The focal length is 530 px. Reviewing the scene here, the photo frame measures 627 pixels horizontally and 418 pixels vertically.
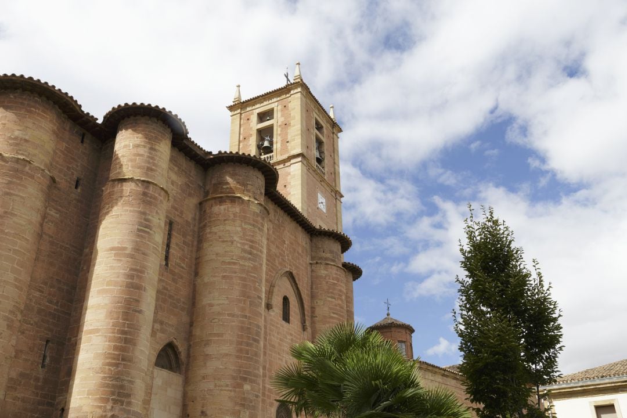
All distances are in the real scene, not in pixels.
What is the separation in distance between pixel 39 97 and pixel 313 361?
825cm

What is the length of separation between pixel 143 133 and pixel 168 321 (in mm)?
4509

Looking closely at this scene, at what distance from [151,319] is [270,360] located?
4772 mm

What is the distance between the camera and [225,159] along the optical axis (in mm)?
15016

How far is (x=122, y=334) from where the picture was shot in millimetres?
10336

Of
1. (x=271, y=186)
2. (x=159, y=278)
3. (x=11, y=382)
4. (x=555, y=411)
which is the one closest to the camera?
(x=11, y=382)

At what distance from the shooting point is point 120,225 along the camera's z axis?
37.4 ft

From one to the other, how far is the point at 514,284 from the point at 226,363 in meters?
7.06

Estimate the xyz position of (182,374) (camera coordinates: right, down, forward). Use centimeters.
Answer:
(-308, 389, 1241)

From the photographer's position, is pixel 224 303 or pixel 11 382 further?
pixel 224 303

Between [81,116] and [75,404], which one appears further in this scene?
[81,116]

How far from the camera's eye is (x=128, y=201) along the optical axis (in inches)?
459

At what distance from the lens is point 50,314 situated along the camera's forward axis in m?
10.7

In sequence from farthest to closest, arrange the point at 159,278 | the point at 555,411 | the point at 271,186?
the point at 555,411
the point at 271,186
the point at 159,278

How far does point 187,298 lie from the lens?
43.3 feet

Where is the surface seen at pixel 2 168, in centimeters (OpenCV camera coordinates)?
(-617, -81, 1047)

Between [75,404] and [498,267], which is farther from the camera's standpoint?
[498,267]

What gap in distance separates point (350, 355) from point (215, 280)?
5.11m

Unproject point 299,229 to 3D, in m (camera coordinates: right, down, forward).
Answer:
(-0.50, 0.72, 18.52)

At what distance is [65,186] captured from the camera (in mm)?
11969

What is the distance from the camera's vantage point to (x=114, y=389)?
32.2 feet

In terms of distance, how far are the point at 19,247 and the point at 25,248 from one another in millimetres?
139

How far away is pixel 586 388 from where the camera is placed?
804 inches
